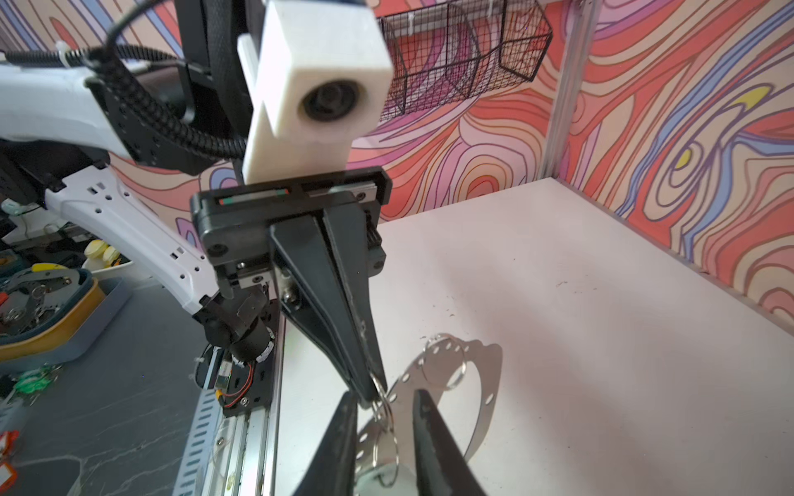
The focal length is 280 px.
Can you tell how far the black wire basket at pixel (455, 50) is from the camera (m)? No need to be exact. 0.56 m
